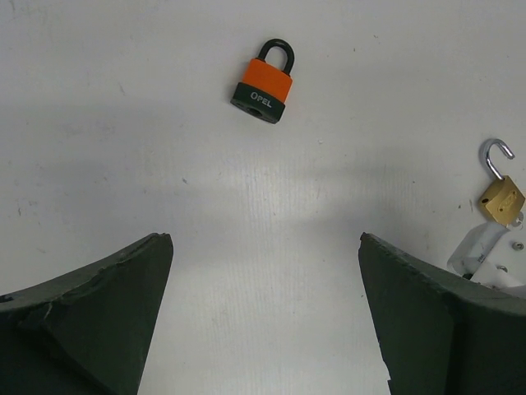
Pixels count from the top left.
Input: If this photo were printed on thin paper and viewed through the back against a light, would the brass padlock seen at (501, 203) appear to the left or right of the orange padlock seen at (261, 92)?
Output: Left
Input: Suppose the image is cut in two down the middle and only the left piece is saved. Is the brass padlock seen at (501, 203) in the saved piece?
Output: No
